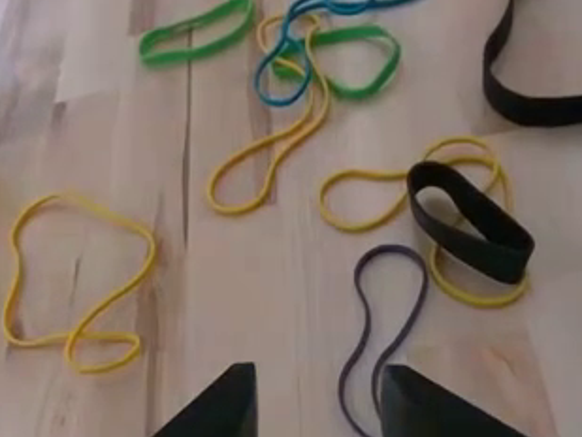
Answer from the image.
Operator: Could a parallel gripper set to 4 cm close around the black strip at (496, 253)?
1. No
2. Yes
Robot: 2
